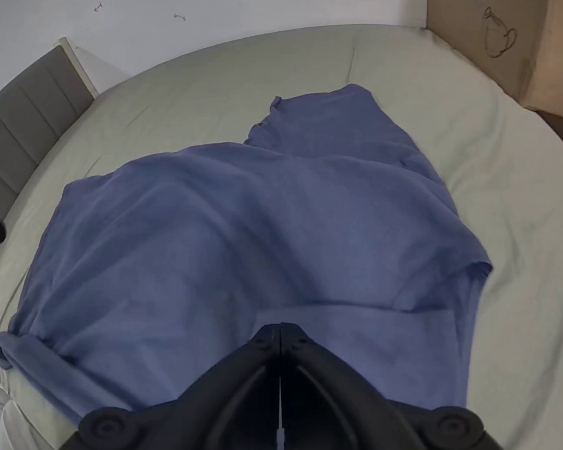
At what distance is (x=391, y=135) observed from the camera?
11.04 inches

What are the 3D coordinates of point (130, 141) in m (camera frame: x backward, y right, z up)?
(-0.436, -0.315, 0.175)

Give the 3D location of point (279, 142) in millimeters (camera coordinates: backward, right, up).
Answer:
(-311, -2, 108)

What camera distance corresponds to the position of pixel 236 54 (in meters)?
0.62

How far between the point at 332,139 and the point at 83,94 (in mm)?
1239

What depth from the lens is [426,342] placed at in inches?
6.00

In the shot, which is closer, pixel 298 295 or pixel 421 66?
pixel 298 295

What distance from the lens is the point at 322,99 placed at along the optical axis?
35.6cm

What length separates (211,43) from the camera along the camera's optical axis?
77.4 cm

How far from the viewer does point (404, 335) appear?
0.16 m

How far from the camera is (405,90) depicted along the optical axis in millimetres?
357

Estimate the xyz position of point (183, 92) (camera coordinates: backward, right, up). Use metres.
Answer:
(-0.514, -0.235, 0.321)

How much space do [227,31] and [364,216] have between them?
943 millimetres

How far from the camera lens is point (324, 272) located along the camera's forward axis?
0.19m

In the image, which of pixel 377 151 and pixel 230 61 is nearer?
pixel 377 151

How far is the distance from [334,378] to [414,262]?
5.81 inches

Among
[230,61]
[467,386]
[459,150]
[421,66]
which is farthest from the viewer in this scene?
[230,61]

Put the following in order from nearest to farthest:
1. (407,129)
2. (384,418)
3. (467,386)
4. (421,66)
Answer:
(384,418)
(467,386)
(407,129)
(421,66)

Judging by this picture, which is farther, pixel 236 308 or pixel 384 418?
pixel 236 308

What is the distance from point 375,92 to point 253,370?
432 millimetres

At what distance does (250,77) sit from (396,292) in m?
0.51

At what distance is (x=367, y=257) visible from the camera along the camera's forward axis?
0.619 feet

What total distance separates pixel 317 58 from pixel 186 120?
0.33 metres
